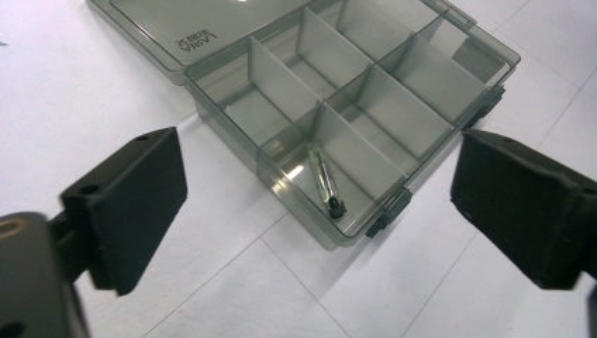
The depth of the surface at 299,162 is 0.20 m.
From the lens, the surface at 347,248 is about 0.18 m away.
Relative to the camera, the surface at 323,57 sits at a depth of 0.23 m.
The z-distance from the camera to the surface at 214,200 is 0.18 m.
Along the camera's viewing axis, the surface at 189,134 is 0.20 m out.
